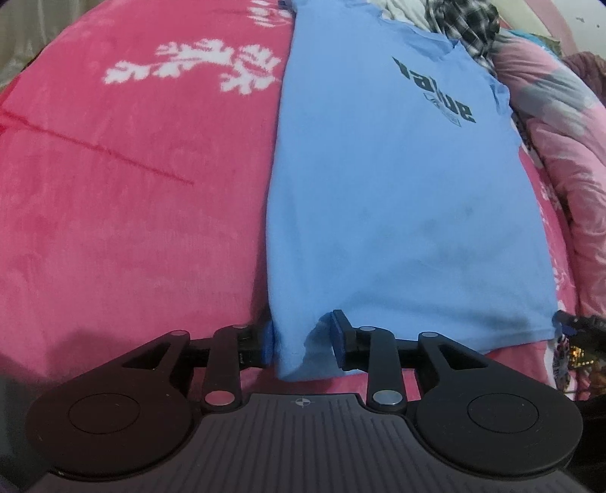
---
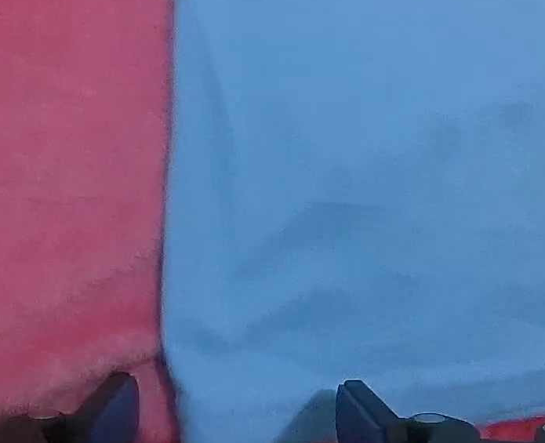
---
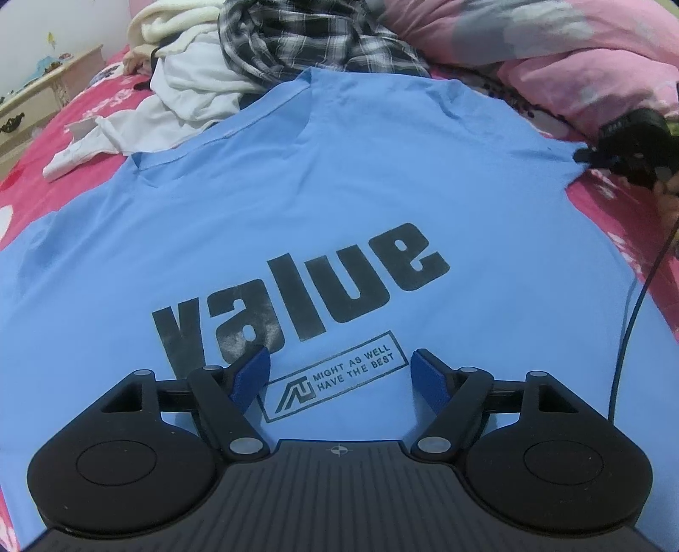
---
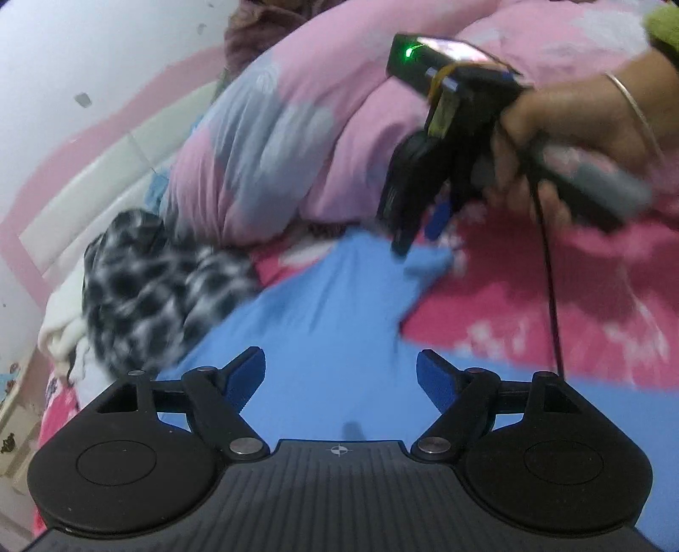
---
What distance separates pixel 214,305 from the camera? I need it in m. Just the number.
0.393
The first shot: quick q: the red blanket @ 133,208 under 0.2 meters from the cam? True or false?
true
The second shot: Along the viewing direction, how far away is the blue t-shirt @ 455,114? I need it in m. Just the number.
0.185
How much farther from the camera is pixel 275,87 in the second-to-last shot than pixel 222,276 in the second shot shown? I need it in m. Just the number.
0.123
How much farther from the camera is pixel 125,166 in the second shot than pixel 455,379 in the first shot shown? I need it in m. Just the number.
0.081
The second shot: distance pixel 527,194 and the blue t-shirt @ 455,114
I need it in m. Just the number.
0.037
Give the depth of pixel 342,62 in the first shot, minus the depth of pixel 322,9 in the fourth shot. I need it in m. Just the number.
-0.373
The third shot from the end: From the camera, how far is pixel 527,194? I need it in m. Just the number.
0.188
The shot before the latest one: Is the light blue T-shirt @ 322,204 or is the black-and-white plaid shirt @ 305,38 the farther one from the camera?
black-and-white plaid shirt
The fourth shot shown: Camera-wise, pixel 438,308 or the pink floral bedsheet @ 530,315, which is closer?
pink floral bedsheet @ 530,315
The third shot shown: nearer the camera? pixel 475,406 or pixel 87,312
pixel 475,406
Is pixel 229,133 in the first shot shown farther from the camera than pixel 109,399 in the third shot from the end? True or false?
true
